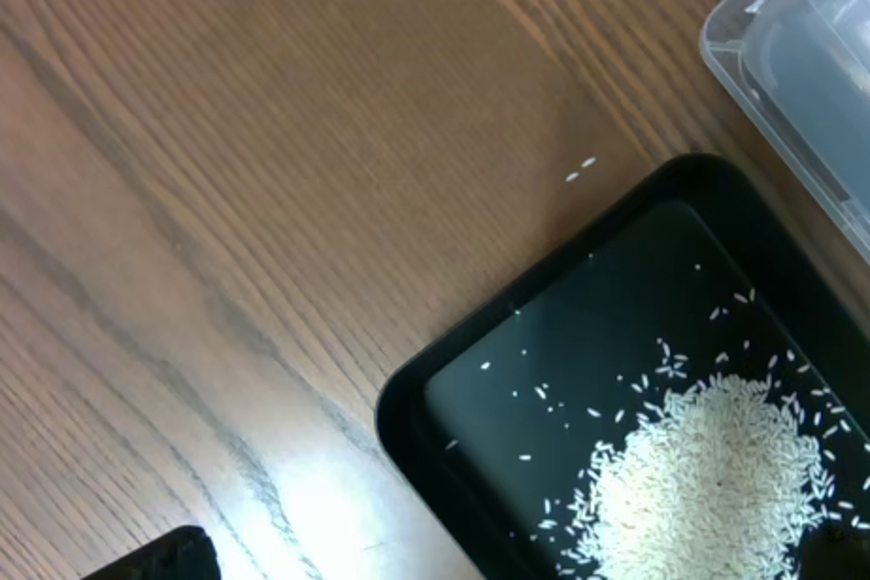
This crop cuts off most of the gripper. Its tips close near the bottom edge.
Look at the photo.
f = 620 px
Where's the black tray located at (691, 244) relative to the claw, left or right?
My answer: right.

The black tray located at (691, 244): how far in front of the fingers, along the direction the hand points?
21.0cm from the fingertips.

